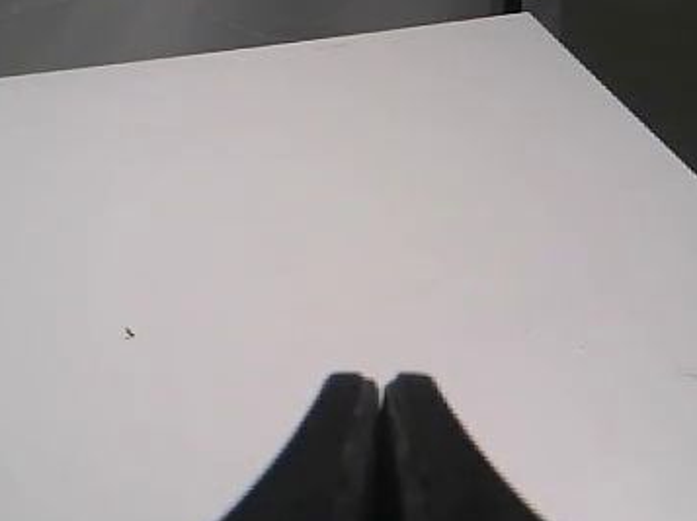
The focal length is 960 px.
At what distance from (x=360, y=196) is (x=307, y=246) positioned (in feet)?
0.171

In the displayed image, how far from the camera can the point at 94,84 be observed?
0.629 meters

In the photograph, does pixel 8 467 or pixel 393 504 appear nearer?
pixel 393 504

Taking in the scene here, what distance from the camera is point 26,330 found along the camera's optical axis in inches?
16.60

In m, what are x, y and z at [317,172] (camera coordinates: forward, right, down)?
(0.522, -0.017, -0.048)

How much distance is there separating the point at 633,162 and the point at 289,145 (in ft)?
0.627

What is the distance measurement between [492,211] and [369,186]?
0.223ft

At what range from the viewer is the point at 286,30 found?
1.123 m

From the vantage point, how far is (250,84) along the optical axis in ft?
2.031

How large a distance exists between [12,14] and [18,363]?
0.743 metres

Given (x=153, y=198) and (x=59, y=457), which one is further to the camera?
(x=153, y=198)

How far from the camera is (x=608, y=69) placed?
2.433 metres

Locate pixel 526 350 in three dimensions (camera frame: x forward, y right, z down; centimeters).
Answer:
(39.5, 7.3, 3.7)

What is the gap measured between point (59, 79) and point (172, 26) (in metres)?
0.475

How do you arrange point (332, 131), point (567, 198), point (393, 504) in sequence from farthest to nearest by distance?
1. point (332, 131)
2. point (567, 198)
3. point (393, 504)

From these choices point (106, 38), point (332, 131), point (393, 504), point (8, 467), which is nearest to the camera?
point (393, 504)

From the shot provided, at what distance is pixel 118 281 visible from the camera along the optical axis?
0.448 meters

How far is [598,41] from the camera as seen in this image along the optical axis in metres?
2.572

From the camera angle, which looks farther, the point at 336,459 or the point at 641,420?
the point at 641,420

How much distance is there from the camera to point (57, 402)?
1.261ft

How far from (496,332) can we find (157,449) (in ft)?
0.479

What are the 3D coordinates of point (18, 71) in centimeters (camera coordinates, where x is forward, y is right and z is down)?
(107.5, -36.6, -21.1)

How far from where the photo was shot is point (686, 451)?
0.347 m
